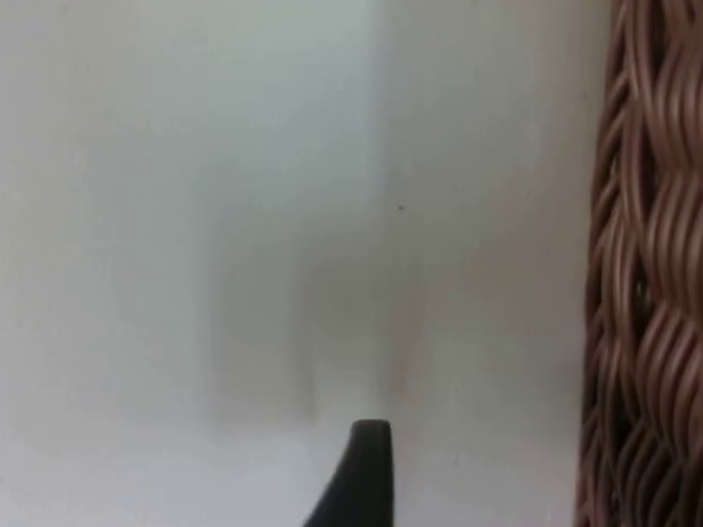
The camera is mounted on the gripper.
Which of the spot at (415,499) and the spot at (1,485) is the camera farther from? Return JSON.
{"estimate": "spot at (415,499)"}
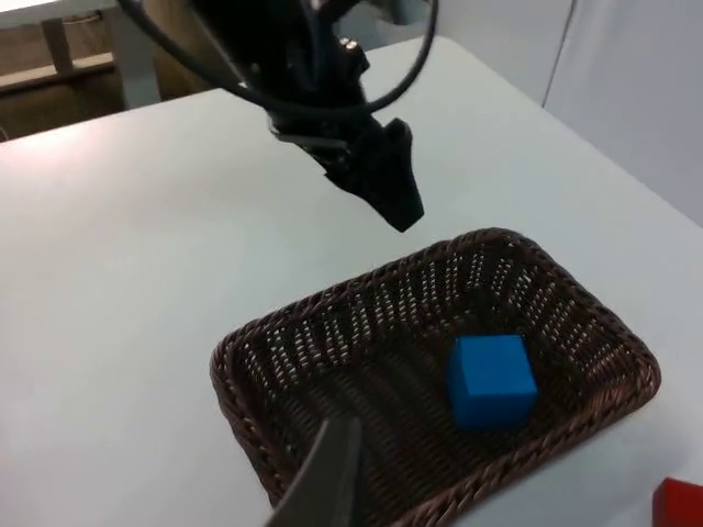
Which of the spot at (389,168) and the spot at (188,413) is the camera farther from? Return JSON.
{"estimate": "spot at (188,413)"}
